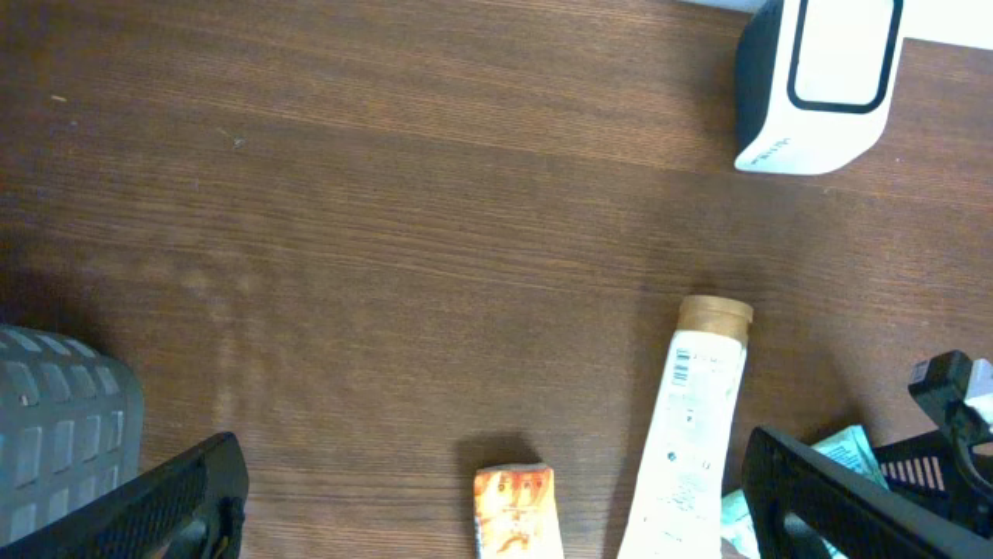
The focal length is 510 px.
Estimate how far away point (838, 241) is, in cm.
40.7
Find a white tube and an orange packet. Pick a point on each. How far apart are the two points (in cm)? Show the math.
White tube: at (674, 520), depth ≈ 34.2 cm
Orange packet: at (518, 534), depth ≈ 32.6 cm
Offset in the image plane ≈ 10.7 cm
Depth offset = 34.2 − 32.6 = 1.6 cm
Straight-line distance = √(offset in the image plane² + depth offset²) = √(10.7² + 1.6²) = 10.8 cm
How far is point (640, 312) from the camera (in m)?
0.382
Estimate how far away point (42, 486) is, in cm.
22.2
